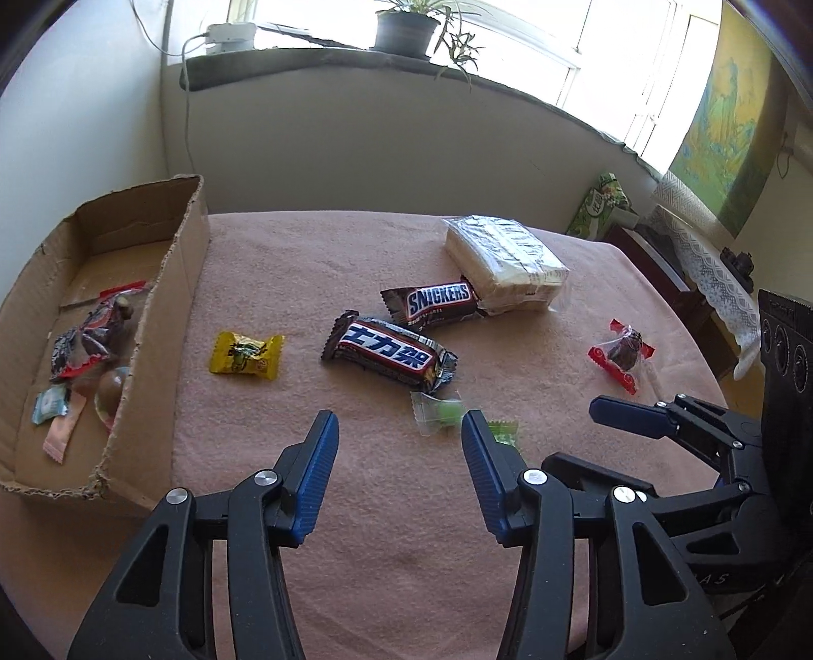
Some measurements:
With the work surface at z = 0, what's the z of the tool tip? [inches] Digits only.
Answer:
1.6
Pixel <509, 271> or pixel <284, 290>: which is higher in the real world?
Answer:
pixel <509, 271>
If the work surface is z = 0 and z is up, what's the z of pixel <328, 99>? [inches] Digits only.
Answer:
2.9
